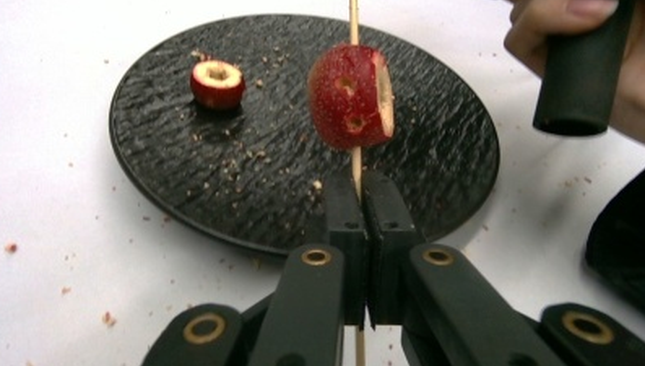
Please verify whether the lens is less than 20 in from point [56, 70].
yep
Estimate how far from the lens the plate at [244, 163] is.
approx. 6.9 in
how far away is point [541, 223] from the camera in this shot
approx. 7.4 in
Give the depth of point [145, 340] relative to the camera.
approx. 4.9 in
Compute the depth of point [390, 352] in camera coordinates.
approx. 5.2 in
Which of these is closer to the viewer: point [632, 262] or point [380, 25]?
point [632, 262]
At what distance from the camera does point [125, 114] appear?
approx. 6.7 in
